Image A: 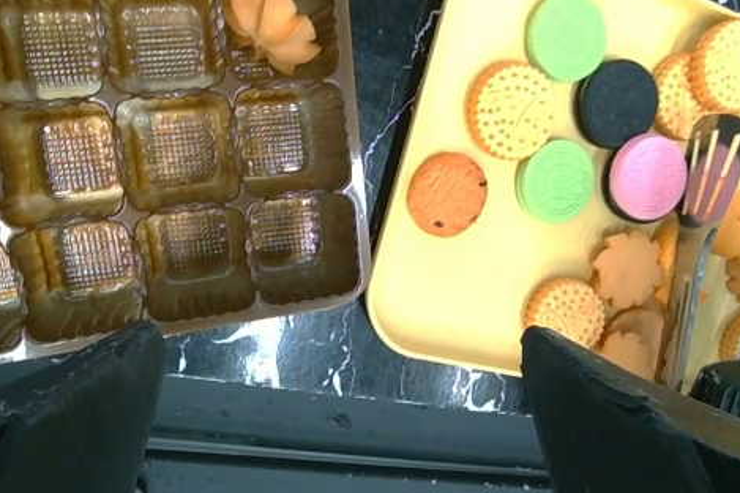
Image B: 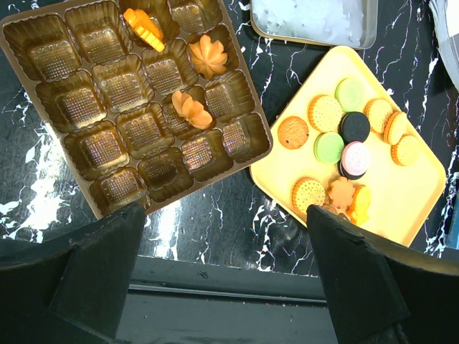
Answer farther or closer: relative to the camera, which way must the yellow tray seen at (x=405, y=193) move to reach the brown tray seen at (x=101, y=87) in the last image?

closer

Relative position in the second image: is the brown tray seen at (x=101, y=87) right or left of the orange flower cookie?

left

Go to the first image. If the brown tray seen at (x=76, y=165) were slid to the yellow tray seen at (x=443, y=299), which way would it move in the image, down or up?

down

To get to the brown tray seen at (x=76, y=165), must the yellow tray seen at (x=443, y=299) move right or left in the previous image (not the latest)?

left

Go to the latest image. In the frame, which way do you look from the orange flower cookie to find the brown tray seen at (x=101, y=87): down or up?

up

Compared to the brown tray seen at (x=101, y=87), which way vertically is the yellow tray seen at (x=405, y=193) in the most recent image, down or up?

down

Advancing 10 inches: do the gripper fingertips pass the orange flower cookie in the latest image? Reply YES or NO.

YES

